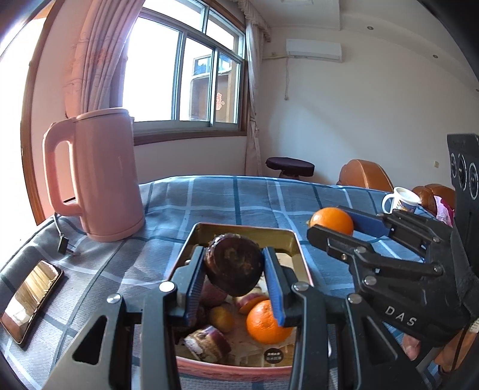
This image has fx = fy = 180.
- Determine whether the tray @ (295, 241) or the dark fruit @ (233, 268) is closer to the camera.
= dark fruit
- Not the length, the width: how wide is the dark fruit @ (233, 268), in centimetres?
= 3.7
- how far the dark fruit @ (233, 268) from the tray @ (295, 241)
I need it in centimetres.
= 16.9
